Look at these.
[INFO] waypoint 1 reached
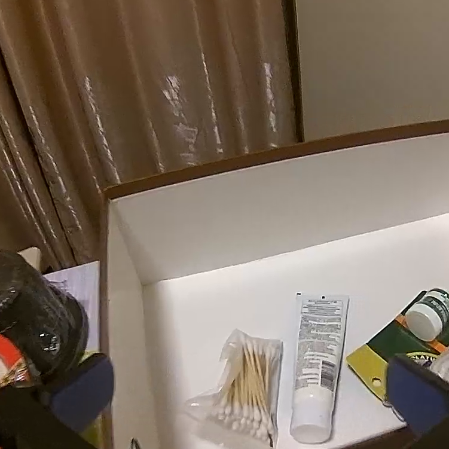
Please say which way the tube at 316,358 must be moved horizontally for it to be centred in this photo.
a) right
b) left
b

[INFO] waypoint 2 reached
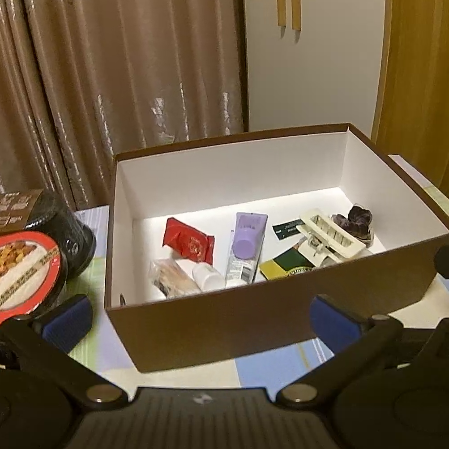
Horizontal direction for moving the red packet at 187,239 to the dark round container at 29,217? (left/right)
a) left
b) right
a

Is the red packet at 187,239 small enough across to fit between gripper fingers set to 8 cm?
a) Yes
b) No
a

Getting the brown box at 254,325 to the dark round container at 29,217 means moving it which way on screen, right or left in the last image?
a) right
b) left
b

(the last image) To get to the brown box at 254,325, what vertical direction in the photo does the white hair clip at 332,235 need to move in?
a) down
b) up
a

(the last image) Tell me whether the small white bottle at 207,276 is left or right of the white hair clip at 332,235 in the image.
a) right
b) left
b

